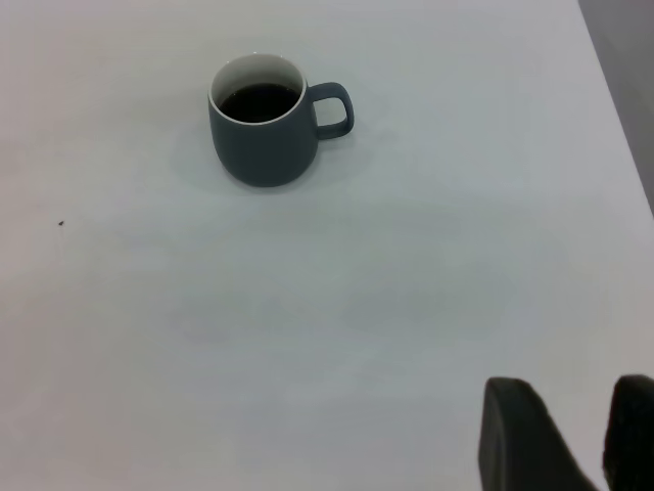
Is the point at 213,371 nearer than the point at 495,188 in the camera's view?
Yes

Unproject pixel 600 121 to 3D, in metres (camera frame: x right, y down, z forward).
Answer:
(0.267, -0.124, 0.602)

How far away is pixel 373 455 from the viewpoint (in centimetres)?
45.5

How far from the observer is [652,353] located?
48.8 centimetres

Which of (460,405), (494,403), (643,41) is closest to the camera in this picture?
(494,403)

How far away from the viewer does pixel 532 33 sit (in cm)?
66.2

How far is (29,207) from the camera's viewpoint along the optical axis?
1.867ft

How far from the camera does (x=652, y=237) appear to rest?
0.538 metres

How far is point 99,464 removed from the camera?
0.456 meters

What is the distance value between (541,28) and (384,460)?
480 mm

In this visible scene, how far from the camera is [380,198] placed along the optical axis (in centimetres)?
56.5

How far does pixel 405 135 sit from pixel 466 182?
0.077m

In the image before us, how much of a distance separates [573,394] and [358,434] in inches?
6.53

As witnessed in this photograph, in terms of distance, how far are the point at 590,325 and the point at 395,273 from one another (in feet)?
0.520

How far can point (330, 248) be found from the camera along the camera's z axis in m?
0.541

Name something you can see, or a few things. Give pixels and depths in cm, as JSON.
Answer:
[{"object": "cup", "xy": [264, 137], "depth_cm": 51.5}]

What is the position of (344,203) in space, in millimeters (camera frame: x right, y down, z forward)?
(21, -43, 563)

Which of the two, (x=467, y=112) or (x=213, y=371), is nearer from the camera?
(x=213, y=371)
